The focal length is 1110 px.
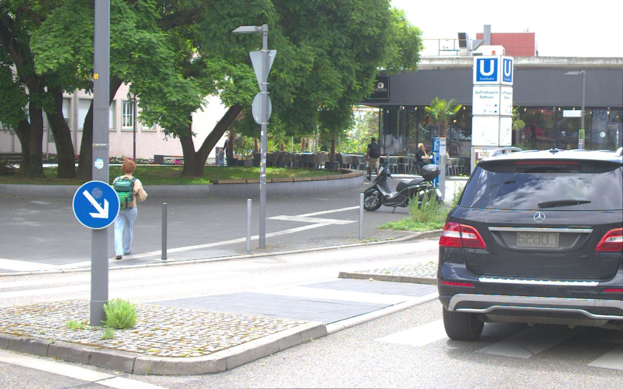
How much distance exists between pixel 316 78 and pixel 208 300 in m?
17.5

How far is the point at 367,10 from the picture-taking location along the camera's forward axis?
30.5 metres

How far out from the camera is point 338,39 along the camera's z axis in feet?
99.6

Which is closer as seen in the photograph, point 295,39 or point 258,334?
point 258,334

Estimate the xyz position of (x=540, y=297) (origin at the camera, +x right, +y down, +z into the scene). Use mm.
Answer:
(1789, 825, 8628)

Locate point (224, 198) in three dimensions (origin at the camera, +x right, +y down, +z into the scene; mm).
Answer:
(-2363, 211, 30791)

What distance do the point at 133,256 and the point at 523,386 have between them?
10.8 metres

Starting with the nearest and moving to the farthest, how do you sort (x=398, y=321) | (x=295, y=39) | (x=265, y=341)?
(x=265, y=341) → (x=398, y=321) → (x=295, y=39)

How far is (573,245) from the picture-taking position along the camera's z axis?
865 centimetres

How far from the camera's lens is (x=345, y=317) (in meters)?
11.6

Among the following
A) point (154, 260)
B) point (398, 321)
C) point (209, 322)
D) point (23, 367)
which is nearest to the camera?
point (23, 367)

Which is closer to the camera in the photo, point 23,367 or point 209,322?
point 23,367

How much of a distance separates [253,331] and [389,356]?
1.31 metres

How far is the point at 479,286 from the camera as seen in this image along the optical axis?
351 inches

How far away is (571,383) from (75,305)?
544 centimetres

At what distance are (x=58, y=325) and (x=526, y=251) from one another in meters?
4.15

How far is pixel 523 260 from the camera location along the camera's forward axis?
877 centimetres

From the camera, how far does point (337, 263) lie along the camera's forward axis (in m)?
18.6

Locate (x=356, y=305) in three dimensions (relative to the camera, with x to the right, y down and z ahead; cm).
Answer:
(54, 131, 1275)

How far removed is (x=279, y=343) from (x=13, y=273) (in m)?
7.64

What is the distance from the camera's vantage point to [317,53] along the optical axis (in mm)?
29206

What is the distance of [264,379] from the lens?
8268 millimetres

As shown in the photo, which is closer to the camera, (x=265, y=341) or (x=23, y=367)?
(x=23, y=367)
